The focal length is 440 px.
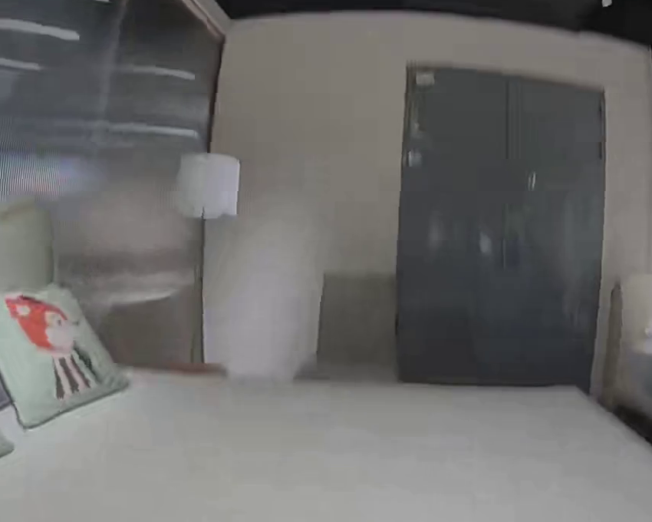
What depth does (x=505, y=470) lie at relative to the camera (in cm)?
69.9

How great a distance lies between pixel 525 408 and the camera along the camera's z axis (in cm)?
105.6

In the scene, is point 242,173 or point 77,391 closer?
point 77,391

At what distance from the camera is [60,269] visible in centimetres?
173.9

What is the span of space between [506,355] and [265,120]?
2376mm

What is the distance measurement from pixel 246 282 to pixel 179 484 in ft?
7.797

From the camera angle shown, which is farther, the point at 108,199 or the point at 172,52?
the point at 172,52

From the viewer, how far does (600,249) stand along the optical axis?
2655 millimetres

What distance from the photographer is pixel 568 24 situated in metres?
2.648

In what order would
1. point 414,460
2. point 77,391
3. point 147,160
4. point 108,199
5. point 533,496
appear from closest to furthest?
point 533,496
point 414,460
point 77,391
point 108,199
point 147,160

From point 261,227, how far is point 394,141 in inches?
42.07

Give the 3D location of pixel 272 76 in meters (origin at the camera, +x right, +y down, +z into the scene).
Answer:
(-0.435, -1.354, 3.088)

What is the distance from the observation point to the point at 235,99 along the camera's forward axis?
10.261 feet

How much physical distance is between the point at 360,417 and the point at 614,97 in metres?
3.076

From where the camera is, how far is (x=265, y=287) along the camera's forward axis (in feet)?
9.853

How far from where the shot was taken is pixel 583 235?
8.798 ft

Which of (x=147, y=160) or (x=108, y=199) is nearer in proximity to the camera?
(x=108, y=199)

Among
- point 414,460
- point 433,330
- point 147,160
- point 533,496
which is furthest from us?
point 433,330

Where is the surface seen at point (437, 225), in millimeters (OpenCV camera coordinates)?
(734, -249, 2856)

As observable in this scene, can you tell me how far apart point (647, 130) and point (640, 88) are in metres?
0.357

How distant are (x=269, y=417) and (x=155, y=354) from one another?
5.647 ft

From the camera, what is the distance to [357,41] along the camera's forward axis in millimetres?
2991

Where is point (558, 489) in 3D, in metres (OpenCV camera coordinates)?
(0.394, 0.391, 0.603)
